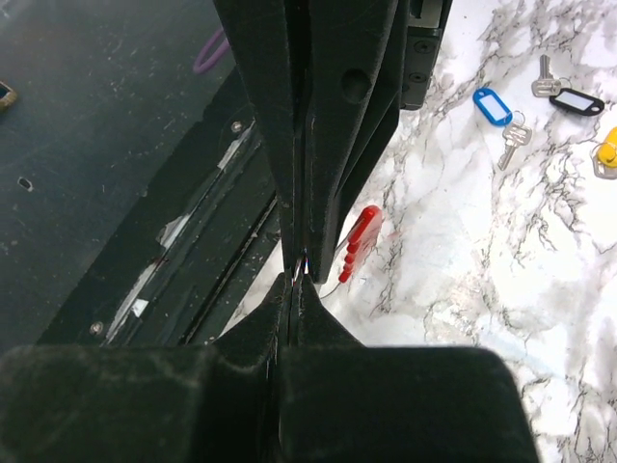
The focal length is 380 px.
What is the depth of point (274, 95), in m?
0.108
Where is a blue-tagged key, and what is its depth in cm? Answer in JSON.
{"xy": [491, 105], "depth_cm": 37.3}
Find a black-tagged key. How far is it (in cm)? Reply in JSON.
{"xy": [576, 100], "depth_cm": 35.5}
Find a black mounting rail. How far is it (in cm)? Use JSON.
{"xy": [144, 240], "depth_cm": 37.1}
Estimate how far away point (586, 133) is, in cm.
35.3
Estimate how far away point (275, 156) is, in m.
0.121
